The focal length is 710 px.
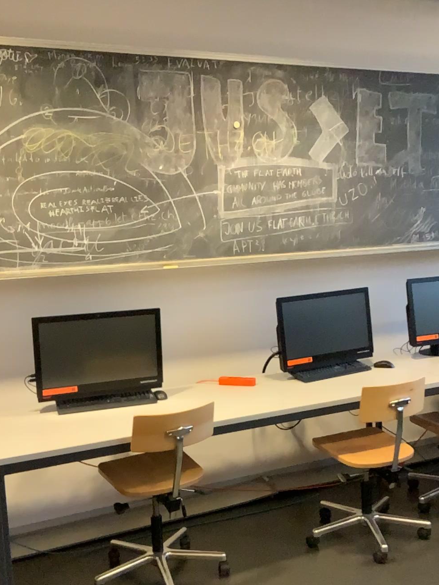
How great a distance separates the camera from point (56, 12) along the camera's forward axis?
3.50 meters

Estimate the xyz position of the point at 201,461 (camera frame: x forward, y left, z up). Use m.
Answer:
(4.13, 0.10, -0.98)

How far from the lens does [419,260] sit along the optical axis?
14.4 feet

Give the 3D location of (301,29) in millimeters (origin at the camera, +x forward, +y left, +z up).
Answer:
(4069, -468, 1492)

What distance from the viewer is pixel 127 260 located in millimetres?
3476

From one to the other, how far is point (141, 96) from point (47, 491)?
2070 mm

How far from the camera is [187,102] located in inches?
140

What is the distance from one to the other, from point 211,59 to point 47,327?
159cm

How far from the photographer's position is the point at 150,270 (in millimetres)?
3740

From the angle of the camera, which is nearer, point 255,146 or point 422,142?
point 255,146

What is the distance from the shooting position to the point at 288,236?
12.6 feet

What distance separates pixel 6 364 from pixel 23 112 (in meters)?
1.22

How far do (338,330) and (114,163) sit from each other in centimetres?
146

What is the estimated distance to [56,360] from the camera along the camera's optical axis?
10.7 feet

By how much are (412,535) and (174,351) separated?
155 centimetres

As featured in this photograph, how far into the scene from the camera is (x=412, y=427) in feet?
13.9

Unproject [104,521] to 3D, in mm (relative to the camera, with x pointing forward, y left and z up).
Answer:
(3580, 579, -1151)

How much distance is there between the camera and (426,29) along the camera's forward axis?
4.43m

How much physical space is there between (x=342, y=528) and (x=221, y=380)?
931mm
